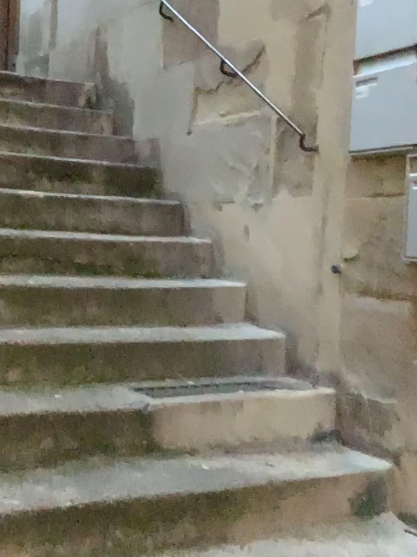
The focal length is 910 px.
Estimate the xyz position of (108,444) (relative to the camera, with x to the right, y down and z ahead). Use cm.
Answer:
(-29, 48, 266)

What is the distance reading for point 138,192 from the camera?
4.22 meters

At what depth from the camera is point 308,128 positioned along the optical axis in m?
3.31

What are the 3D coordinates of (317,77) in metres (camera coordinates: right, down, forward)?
(0.39, -0.72, 3.27)

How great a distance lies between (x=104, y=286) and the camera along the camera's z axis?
3377 mm

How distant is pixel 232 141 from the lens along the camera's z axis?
3801mm

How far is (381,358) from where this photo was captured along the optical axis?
2956 millimetres

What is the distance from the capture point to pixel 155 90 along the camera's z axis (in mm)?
4449

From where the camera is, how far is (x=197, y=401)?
111 inches

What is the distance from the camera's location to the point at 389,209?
2909 millimetres

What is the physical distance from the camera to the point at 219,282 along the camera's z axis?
364 centimetres

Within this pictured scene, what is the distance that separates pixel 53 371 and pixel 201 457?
1.73 feet

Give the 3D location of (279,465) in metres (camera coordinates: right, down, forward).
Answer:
(0.21, 0.55, 2.73)
